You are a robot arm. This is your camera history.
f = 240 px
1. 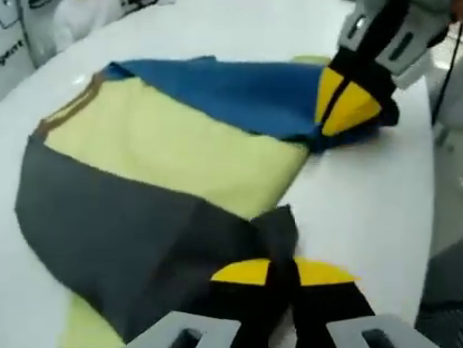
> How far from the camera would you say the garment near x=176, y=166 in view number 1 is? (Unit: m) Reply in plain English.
0.190 m from the camera.
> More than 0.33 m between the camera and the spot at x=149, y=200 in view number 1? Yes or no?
No.
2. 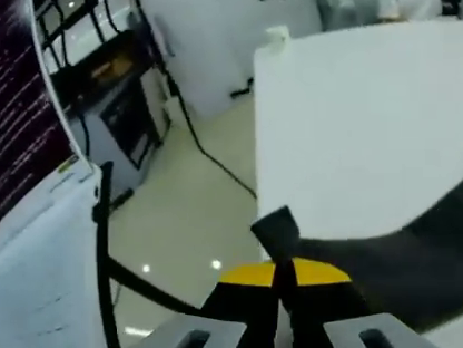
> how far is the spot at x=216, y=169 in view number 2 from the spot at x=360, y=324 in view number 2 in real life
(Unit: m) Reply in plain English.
Straight line: 1.656 m.
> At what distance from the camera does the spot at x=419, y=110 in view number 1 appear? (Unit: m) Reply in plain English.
About 0.200 m.
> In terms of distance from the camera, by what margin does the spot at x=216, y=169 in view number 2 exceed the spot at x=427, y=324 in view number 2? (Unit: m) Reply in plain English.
Close to 1.597 m.
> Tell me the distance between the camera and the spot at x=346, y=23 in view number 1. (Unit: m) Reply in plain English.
About 0.153 m.
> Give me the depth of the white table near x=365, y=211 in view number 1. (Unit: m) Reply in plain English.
Approximately 0.144 m.
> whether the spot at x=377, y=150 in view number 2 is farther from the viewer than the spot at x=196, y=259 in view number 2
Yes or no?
No.
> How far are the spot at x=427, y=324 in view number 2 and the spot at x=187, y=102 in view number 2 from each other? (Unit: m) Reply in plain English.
approx 2.486 m
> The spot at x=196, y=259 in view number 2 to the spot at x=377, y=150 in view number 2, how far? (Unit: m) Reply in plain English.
approx 1.163 m
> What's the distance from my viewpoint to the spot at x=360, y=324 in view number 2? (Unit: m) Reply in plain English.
Its depth is about 0.053 m.
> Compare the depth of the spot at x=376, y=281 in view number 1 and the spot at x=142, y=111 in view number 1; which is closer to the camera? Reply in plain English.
The spot at x=376, y=281 in view number 1, I think.
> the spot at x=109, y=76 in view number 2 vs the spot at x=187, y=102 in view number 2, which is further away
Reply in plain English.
The spot at x=187, y=102 in view number 2 is more distant.
